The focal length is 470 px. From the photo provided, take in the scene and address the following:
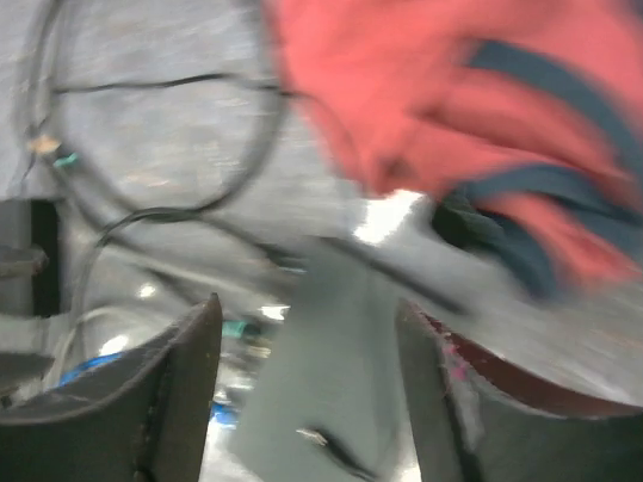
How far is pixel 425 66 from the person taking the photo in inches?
9.79

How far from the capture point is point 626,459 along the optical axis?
0.153ft

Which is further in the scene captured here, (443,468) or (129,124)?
(129,124)

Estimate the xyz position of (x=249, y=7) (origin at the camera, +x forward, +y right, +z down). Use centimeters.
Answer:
(32.6, -5.0, -16.4)

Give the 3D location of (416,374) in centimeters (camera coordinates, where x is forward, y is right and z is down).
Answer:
(12.5, 2.5, 3.6)

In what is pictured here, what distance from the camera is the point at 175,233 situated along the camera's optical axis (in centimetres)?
36.0

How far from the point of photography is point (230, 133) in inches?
13.18

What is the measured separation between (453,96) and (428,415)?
183mm

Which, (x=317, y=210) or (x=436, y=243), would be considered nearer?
(x=436, y=243)

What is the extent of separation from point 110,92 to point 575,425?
42.5cm

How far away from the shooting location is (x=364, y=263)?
265mm

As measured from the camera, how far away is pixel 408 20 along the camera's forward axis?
24.6 cm

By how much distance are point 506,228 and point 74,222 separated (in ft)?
1.187

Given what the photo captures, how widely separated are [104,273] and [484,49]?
0.337 m

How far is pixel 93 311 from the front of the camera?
40.1 cm

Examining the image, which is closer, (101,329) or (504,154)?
(504,154)

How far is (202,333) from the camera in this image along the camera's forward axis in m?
0.122
